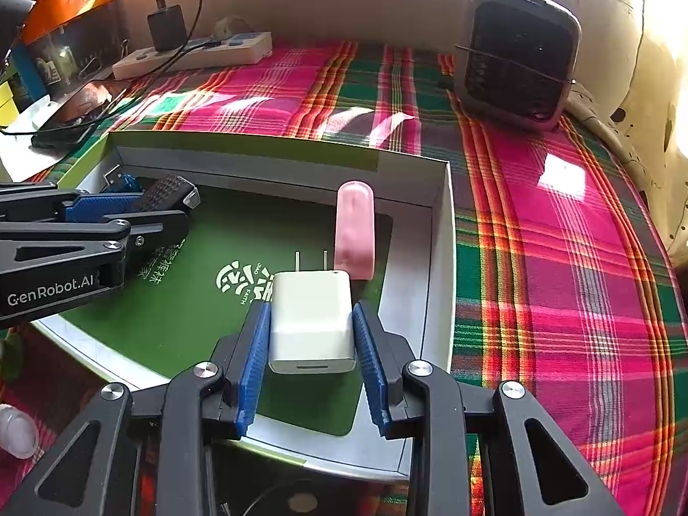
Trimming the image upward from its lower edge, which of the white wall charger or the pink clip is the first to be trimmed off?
the white wall charger
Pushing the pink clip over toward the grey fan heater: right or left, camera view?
right
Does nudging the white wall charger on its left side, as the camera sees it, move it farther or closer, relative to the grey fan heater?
closer
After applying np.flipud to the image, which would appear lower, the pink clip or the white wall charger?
the pink clip
